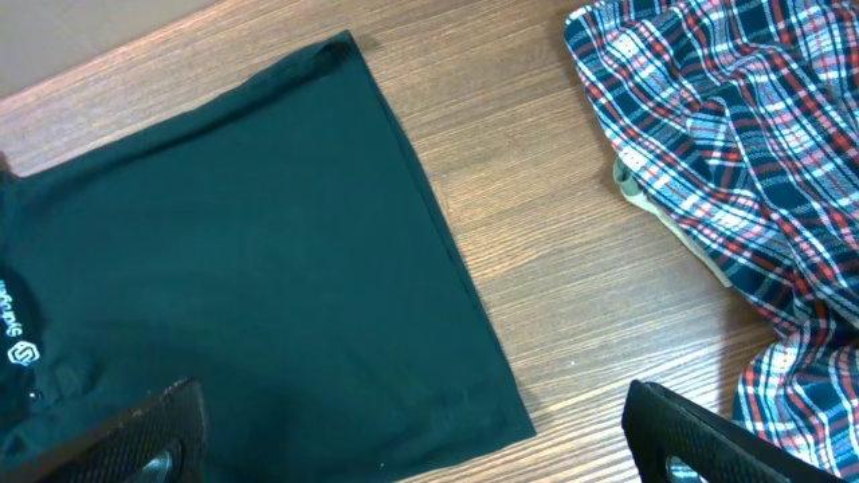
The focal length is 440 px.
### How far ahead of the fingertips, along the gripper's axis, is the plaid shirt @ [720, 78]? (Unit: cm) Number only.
31.6

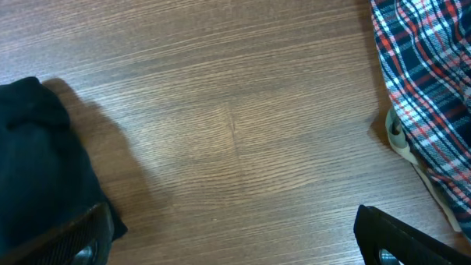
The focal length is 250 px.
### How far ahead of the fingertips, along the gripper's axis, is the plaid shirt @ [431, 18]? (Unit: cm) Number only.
19.4

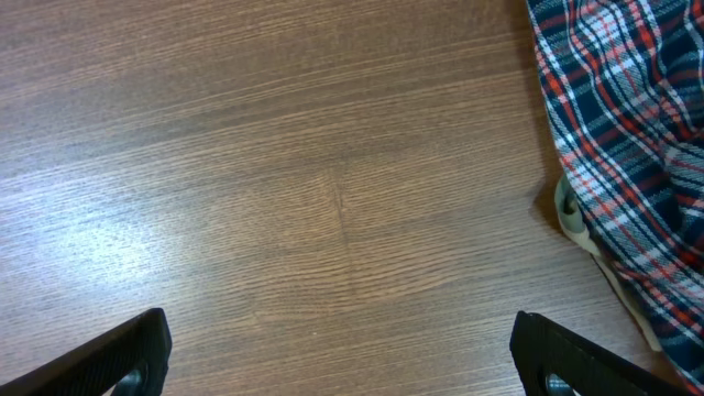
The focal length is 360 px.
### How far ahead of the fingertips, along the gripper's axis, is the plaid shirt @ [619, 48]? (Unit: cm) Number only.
19.4

